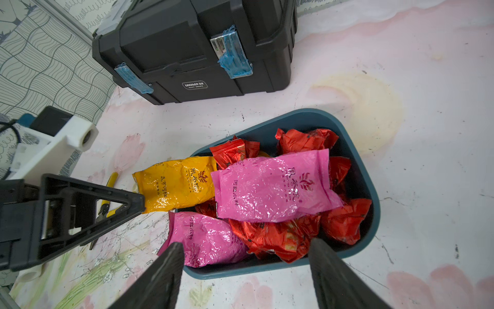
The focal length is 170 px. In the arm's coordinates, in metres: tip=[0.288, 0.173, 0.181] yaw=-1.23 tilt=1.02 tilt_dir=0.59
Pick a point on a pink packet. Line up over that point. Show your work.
Pink packet: at (276, 189)
Where the gripper would land: (278, 252)
Gap right in the picture ≈ 0.007 m
Gap up in the picture ≈ 0.052 m
Picture right, in the arm's axes = (cos(yaw), sin(yaw)) = (cos(-1.23), sin(-1.23)) = (0.334, -0.942)
Picture up, in the arm's axes = (-sin(yaw), cos(yaw)) = (0.942, 0.334)
Move = gap right * picture right + gap up * picture up = 0.007 * (0.334, -0.942) + 0.052 * (0.942, 0.334) = (0.051, 0.011) m
Target = tip + move = (0.288, 0.173) + (0.051, 0.011) = (0.339, 0.184) m
Length of the move = sqrt(0.051^2 + 0.011^2) = 0.052 m
Lined up before moving (within 0.02 m)? 0.052 >= 0.02, so no
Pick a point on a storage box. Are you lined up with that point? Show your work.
Storage box: at (306, 119)
Where the gripper would land: (278, 252)
Gap right in the picture ≈ 0.047 m
Gap up in the picture ≈ 0.151 m
Picture right, in the arm's axes = (cos(yaw), sin(yaw)) = (cos(-1.23), sin(-1.23)) = (0.334, -0.942)
Picture up, in the arm's axes = (-sin(yaw), cos(yaw)) = (0.942, 0.334)
Move = gap right * picture right + gap up * picture up = 0.047 * (0.334, -0.942) + 0.151 * (0.942, 0.334) = (0.158, 0.006) m
Target = tip + move = (0.288, 0.173) + (0.158, 0.006) = (0.446, 0.179) m
Length of the move = sqrt(0.158^2 + 0.006^2) = 0.158 m
Lined up (within 0.02 m)? 0.158 >= 0.02, so no
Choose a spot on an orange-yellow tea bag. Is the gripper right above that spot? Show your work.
Orange-yellow tea bag: at (175, 183)
Where the gripper would land: (278, 252)
Gap right in the picture ≈ -0.135 m
Gap up in the picture ≈ 0.078 m
Picture right, in the arm's axes = (cos(yaw), sin(yaw)) = (cos(-1.23), sin(-1.23)) = (0.334, -0.942)
Picture up, in the arm's axes = (-sin(yaw), cos(yaw)) = (0.942, 0.334)
Move = gap right * picture right + gap up * picture up = -0.135 * (0.334, -0.942) + 0.078 * (0.942, 0.334) = (0.028, 0.153) m
Target = tip + move = (0.288, 0.173) + (0.028, 0.153) = (0.316, 0.326) m
Length of the move = sqrt(0.028^2 + 0.153^2) = 0.156 m
Lined up (within 0.02 m)? 0.156 >= 0.02, so no
